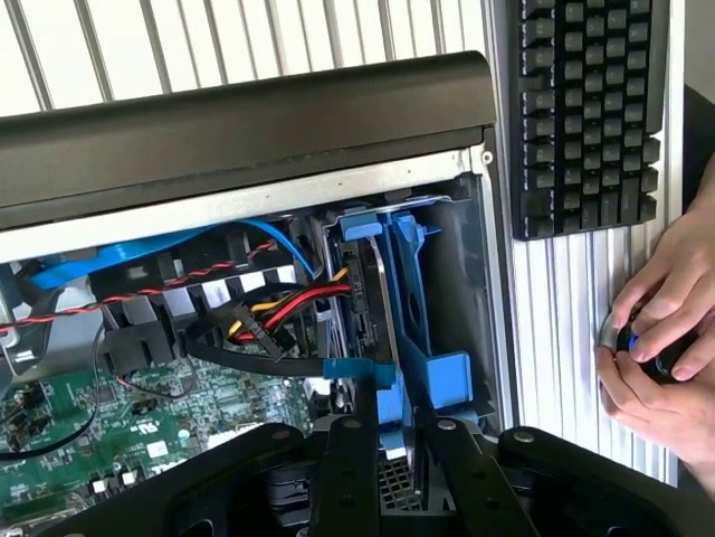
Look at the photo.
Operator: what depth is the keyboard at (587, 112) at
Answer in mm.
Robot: Maybe 324 millimeters.
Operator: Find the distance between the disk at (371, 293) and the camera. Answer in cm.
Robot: The depth is 19.8 centimeters.
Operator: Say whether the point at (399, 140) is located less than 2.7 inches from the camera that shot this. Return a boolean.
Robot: False
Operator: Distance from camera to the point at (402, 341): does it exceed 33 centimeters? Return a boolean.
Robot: False
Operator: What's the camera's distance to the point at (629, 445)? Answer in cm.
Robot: 45.1 centimeters.
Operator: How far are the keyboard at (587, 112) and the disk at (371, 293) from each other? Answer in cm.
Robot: About 24.4 centimeters apart.
